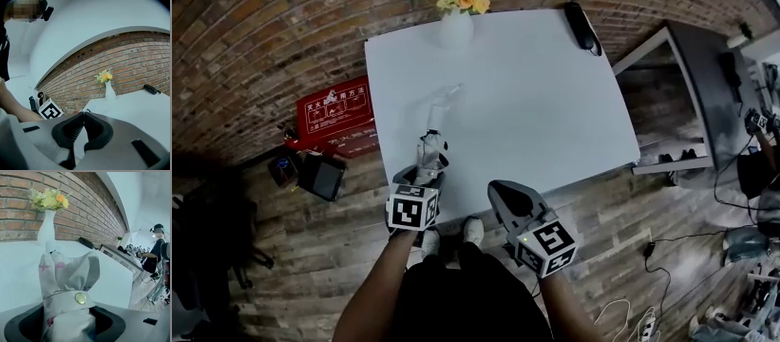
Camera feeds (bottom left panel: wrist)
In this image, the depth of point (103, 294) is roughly 23.4 cm.
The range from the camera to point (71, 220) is 57.9 cm.
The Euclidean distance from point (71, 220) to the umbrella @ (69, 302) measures 63.1 cm.
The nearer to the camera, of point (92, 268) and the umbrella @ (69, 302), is the umbrella @ (69, 302).
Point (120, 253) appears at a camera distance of 125.4 cm.
